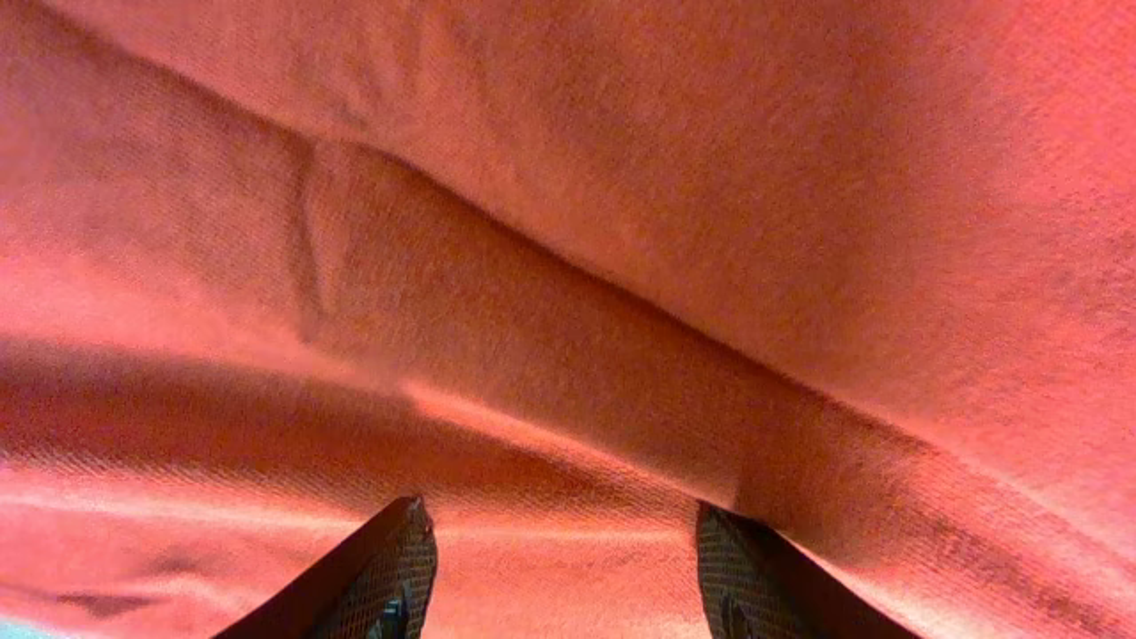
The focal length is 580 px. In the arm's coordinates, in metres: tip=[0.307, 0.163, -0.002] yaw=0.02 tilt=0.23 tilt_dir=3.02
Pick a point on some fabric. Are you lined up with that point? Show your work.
Fabric: at (565, 265)
Spot straight below the gripper: (569, 507)
Offset right in the image ≈ -0.002 m
Offset up in the image ≈ 0.042 m
Image right, in the arm's axes = (cos(yaw), sin(yaw)) = (cos(0.02), sin(0.02)) = (1.000, 0.020)
Image up, in the arm's axes = (-sin(yaw), cos(yaw)) = (-0.020, 1.000)
Move = offset right * image right + offset up * image up = -0.002 * (1.000, 0.020) + 0.042 * (-0.020, 1.000) = (-0.003, 0.042) m
Target = tip + move = (0.307, 0.163) + (-0.003, 0.042) = (0.304, 0.205) m
Distance to move = sqrt((-0.003)^2 + 0.042^2) = 0.042 m
Lined up (within 0.02 m)? 0.042 >= 0.02, so no
